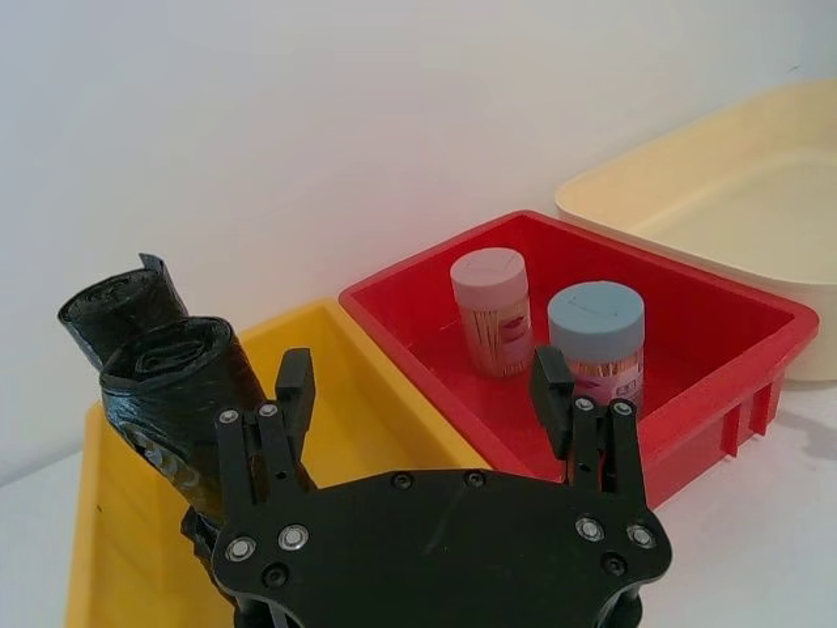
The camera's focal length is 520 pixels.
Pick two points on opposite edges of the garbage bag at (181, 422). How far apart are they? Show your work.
True size ≈ 5.3 cm
Opposite edges: (146, 458), (246, 359)
Size in the image = sqrt((246 - 146)^2 + (458 - 359)^2) = 141 px
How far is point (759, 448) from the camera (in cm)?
29.8
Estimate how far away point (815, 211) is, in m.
0.503
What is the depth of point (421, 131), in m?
0.450
